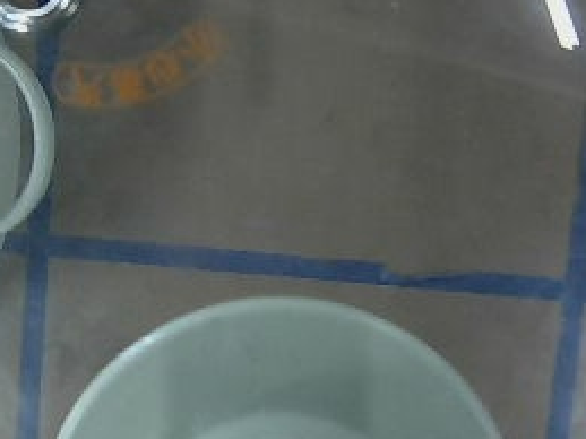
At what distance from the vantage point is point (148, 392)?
0.470 ft

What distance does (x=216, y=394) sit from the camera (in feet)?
0.468

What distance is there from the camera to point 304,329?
147 millimetres

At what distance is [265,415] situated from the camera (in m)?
0.142

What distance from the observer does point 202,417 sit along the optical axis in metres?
0.142

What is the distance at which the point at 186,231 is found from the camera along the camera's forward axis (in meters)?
0.388
